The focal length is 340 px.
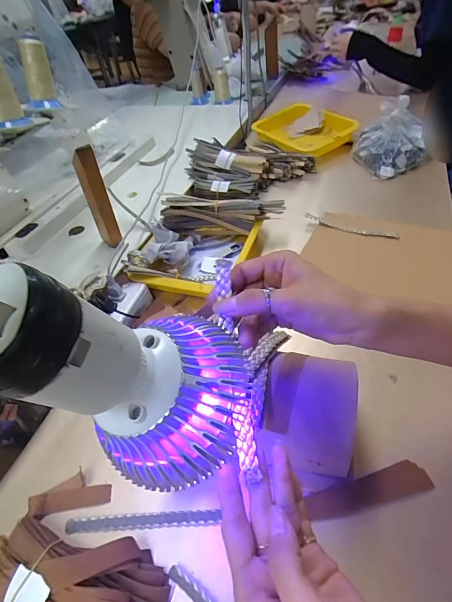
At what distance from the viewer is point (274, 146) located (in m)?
0.891

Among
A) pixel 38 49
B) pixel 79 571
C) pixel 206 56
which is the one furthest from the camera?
pixel 206 56

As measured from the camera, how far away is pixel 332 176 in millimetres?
806

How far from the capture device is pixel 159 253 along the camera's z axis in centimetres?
59.4

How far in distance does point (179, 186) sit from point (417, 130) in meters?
0.569

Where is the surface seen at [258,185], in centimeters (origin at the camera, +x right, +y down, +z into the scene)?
(7.6, -27.0, 79.5)

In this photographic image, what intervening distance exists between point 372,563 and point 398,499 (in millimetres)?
65

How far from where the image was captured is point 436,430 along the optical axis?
397 millimetres

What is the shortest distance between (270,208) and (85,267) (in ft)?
1.181

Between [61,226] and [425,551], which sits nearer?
[425,551]

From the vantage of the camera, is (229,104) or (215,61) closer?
(229,104)

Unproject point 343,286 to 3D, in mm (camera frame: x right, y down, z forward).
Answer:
(94, -11, 274)

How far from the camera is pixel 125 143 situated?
37.28 inches

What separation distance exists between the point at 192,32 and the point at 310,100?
0.529 m

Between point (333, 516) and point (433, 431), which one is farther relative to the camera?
point (433, 431)

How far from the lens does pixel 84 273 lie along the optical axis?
619mm

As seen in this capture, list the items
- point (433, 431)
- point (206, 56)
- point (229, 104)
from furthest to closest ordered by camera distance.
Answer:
point (206, 56) > point (229, 104) > point (433, 431)

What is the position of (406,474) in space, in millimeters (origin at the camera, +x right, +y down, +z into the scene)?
(190, 184, 360)

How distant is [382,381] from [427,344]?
0.164 meters

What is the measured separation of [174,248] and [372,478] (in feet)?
1.469

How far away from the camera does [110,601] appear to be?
286mm

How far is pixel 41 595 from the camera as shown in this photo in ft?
0.972

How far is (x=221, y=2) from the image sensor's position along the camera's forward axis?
167.8 centimetres
